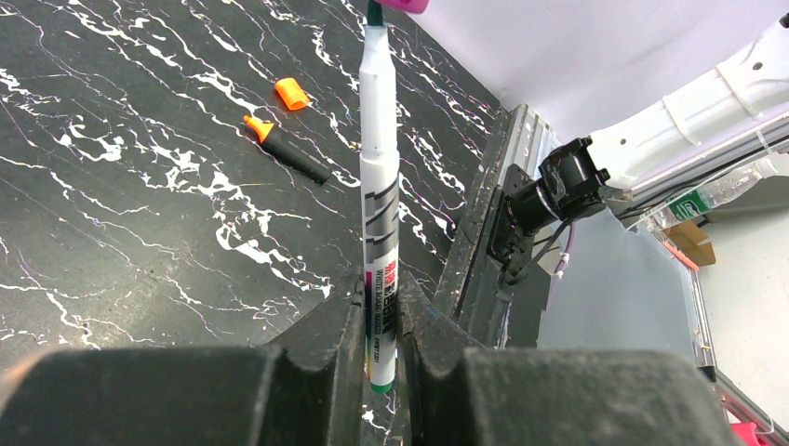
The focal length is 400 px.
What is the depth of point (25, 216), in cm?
26.5
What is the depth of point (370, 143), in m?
0.094
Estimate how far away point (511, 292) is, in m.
0.510
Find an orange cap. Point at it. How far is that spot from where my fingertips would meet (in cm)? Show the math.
Where the fingertips would meet: pixel (380, 274), depth ~ 14.9 cm
Orange cap: pixel (291, 93), depth ~ 43.2 cm
Ahead = object depth - fingertip depth = 43.2 - 14.9 = 28.3 cm
Right of the fingertips ~ -10.0 cm
Down from the fingertips ~ -16.1 cm
Straight-line distance = sqrt(ahead**2 + right**2 + down**2) = sqrt(28.3**2 + (-10.0)**2 + (-16.1)**2) = 34.1 cm
